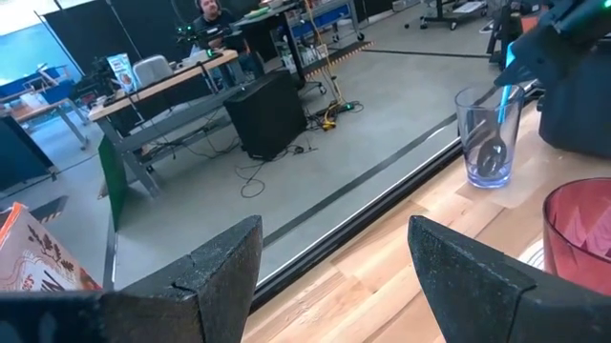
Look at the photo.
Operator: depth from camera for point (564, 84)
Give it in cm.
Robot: 44 cm
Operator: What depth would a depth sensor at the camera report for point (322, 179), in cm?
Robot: 215 cm
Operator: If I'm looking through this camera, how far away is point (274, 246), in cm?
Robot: 176 cm
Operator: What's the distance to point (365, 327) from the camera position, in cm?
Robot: 37 cm
